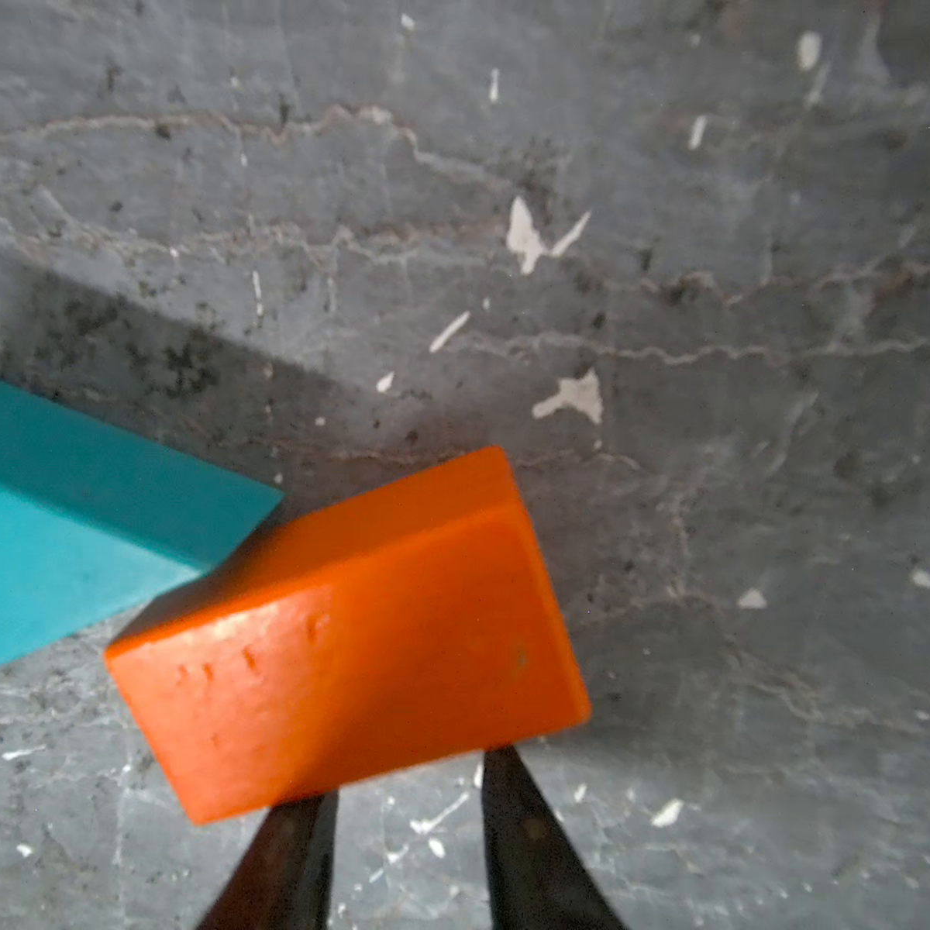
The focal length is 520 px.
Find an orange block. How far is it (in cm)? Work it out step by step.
Pixel: (373, 650)
Edges: (135, 718), (549, 580)
Size in the image = sqrt((549 - 135)^2 + (718 - 580)^2) = 436 px
True size ≈ 5.8 cm
Distance = focal length * true size / size in the image = 520 * 5.8 / 436 = 6.9 cm
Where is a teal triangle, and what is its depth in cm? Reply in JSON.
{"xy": [36, 518], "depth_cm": 6.5}
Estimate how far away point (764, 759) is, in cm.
9.8
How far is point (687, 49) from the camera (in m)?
0.07
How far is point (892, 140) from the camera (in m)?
0.07
